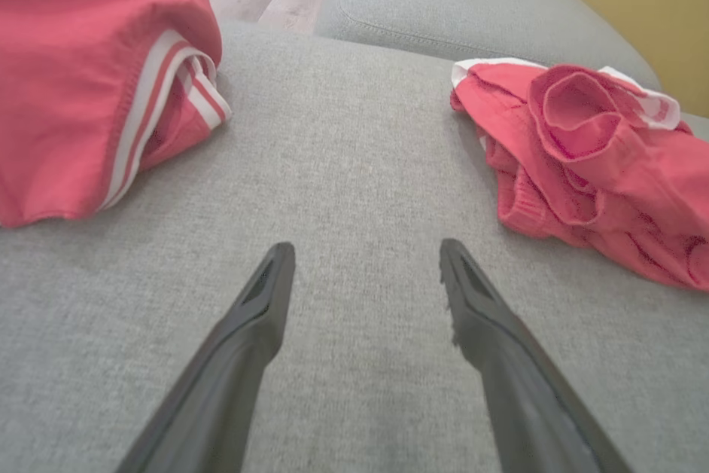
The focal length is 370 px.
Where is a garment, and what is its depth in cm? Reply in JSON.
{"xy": [615, 182], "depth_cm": 15.3}
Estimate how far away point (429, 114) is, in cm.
25.6
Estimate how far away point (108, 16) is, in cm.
14.2
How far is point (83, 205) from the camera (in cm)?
13.5
